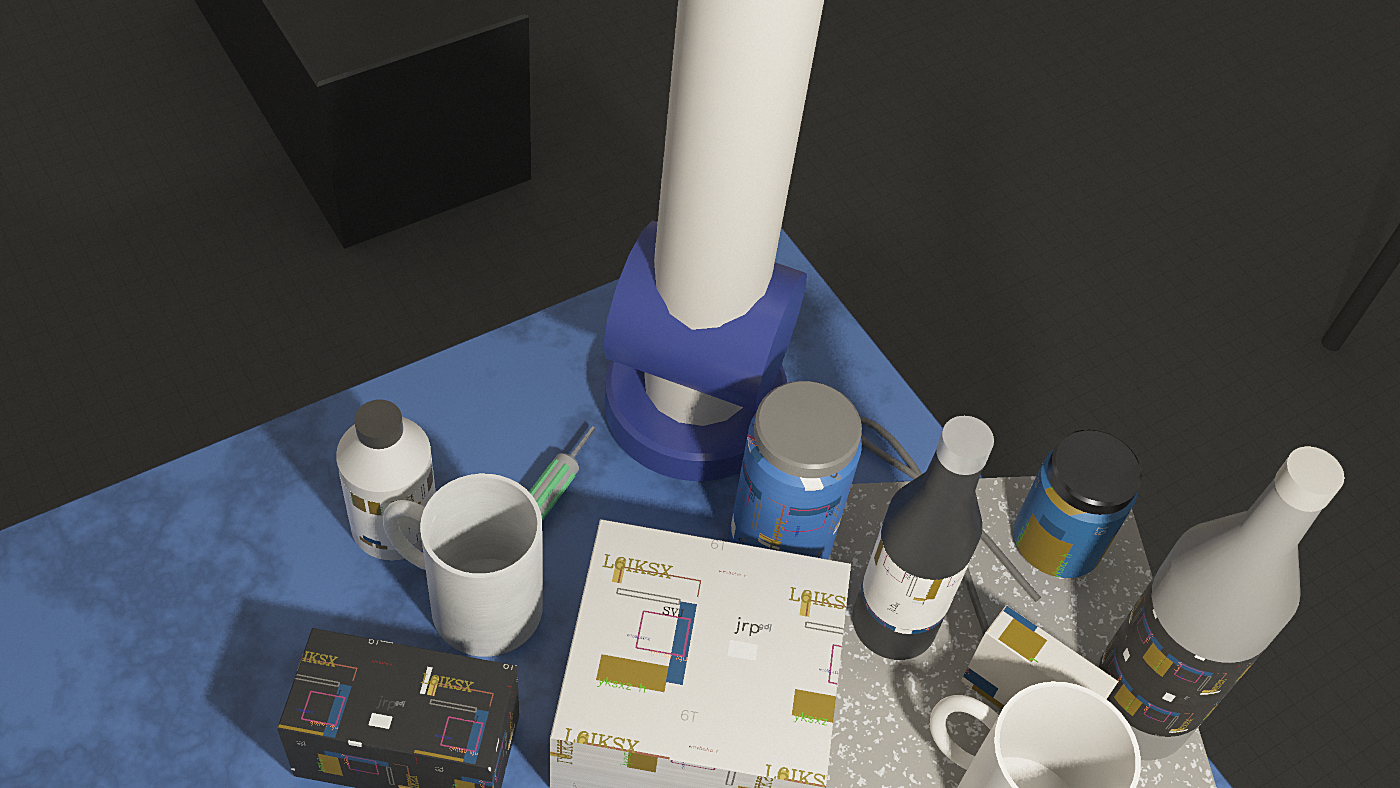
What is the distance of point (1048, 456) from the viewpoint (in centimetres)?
105.8

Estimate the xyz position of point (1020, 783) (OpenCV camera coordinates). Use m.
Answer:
(0.210, 0.255, 1.002)

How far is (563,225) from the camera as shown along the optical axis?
2224mm

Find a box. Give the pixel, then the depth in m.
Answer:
[398,715], 0.920 m

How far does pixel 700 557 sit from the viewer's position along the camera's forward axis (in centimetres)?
99.1

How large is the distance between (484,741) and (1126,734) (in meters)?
0.383

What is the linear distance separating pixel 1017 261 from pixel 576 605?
1362 mm

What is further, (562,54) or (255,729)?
(562,54)

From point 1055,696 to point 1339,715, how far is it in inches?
43.64

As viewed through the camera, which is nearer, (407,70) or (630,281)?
(630,281)

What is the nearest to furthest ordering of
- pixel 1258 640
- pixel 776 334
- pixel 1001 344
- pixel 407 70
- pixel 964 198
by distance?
pixel 1258 640, pixel 776 334, pixel 407 70, pixel 1001 344, pixel 964 198

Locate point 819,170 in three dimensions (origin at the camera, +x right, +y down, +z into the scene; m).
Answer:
(0.182, -0.341, 2.330)

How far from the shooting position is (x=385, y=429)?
974 mm

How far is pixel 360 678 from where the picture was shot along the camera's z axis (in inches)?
36.69

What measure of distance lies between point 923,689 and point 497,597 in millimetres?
299

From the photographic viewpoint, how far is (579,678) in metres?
0.936

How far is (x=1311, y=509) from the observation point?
804mm

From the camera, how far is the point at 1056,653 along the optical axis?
3.217ft
